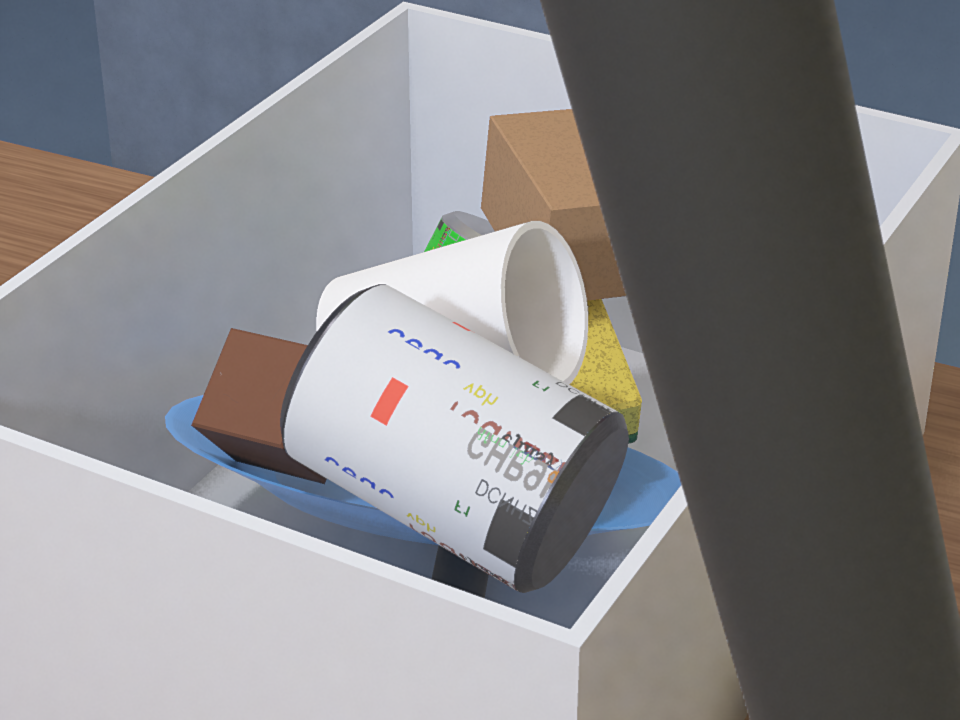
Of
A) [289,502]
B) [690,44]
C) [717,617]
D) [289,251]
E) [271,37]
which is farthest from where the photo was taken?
[271,37]

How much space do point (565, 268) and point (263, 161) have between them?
0.189 metres

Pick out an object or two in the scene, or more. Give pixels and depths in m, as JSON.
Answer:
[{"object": "can", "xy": [453, 436], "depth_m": 0.712}]

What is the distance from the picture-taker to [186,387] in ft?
3.128

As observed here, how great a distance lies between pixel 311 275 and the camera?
1030mm

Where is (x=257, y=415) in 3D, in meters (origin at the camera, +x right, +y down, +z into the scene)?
(-0.089, 0.022, 0.813)

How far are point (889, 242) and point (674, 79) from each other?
49.8cm

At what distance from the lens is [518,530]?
0.704m

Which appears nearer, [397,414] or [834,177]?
[834,177]

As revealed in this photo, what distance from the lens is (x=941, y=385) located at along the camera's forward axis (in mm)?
1061

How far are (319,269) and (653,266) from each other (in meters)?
0.641

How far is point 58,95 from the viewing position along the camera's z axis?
122.88 inches

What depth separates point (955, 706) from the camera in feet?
1.574

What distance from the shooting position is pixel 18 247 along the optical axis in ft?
3.864

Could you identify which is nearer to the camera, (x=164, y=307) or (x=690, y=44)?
(x=690, y=44)

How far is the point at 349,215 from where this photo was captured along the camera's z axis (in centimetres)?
104.9

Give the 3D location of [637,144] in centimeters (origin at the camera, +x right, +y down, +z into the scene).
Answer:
(3.0, -4.1, 38.8)

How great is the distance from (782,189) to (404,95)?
2.267 feet
